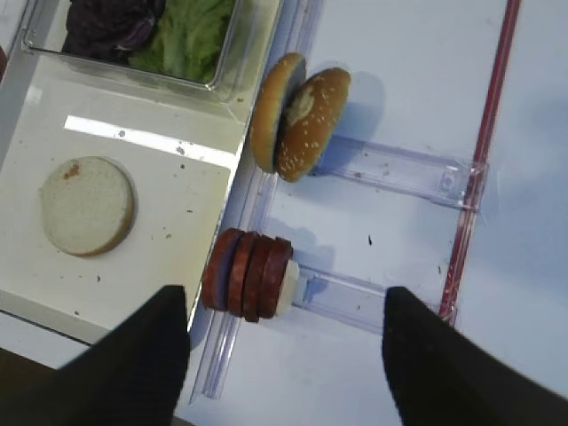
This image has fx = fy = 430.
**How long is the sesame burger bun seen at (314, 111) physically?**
It's 8.9 cm long.

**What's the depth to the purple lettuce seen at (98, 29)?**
Looks like 39.1 cm.

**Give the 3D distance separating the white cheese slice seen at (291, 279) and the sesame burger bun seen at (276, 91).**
About 13.5 cm apart.

